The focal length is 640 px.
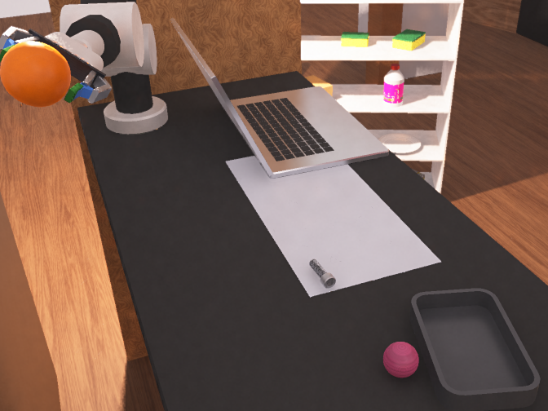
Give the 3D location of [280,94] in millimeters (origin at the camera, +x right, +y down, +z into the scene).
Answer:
(15, -243, 1406)

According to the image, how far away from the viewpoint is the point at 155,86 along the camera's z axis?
145.3cm

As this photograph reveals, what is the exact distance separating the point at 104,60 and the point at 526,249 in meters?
1.71

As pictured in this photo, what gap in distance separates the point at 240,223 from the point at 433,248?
0.29 m

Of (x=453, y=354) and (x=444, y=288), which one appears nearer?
(x=453, y=354)

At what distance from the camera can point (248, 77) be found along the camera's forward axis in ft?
4.99

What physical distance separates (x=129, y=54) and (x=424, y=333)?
0.58m

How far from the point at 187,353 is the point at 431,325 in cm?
30.0

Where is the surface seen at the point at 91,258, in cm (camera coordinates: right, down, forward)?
(-63.0, 18.2, 224.2)

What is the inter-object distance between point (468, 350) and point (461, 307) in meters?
0.08

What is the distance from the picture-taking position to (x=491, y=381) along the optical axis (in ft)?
2.34

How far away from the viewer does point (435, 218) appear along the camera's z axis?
39.31 inches

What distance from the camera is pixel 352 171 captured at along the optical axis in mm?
1130

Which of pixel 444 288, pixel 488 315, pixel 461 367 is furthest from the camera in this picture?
pixel 444 288

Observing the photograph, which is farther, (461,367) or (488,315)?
(488,315)

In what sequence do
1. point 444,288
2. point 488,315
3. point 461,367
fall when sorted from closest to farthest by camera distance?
point 461,367 → point 488,315 → point 444,288

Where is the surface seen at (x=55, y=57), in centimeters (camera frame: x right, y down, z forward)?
(-24.0, -16.2, 71.2)

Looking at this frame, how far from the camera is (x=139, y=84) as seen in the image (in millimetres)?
1263

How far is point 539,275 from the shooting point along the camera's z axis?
6.798ft

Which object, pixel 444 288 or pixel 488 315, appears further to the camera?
pixel 444 288

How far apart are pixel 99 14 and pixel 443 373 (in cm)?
68.5

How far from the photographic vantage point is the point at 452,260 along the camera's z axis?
2.974ft

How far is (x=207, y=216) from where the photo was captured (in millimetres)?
1026
